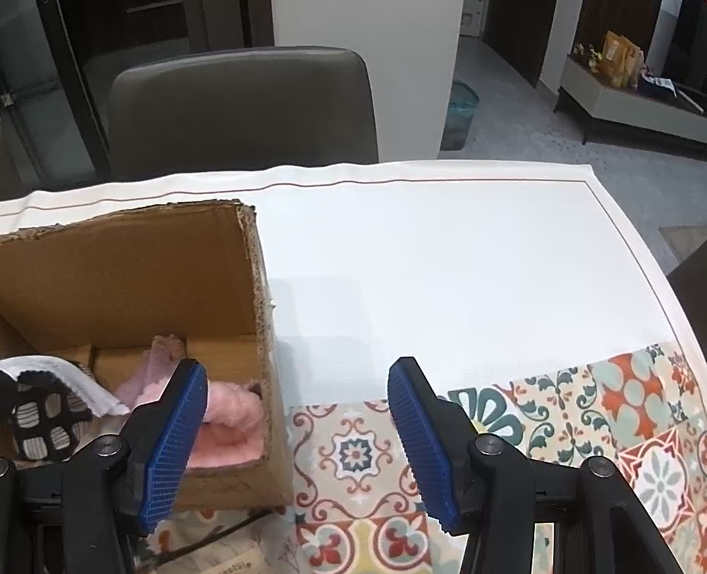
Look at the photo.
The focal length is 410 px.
Operator: What's the range from the camera to the spot at pixel <73, 66> (centimeters)?
Robot: Roughly 100.6 cm.
Operator: dist the spot at pixel <73, 66> to the spot at pixel <390, 52> (centimeters)?
Robot: Roughly 110.0 cm.
Operator: Less than 50 cm from the camera: is that where the spot at pixel <554, 291> is? True or false?
Robot: True.
Operator: Which of the two, the spot at pixel <171, 7> or the spot at pixel <544, 307>, is further from the camera?
Robot: The spot at pixel <171, 7>.
Operator: Give me the range from the camera to the spot at pixel <407, 94>. I need it in centimeters.
Robot: Roughly 125.3 cm.
Operator: What's the spatial distance between the spot at pixel <23, 83> and the spot at pixel <554, 291> (centimeters)?
Robot: Roughly 174.8 cm.
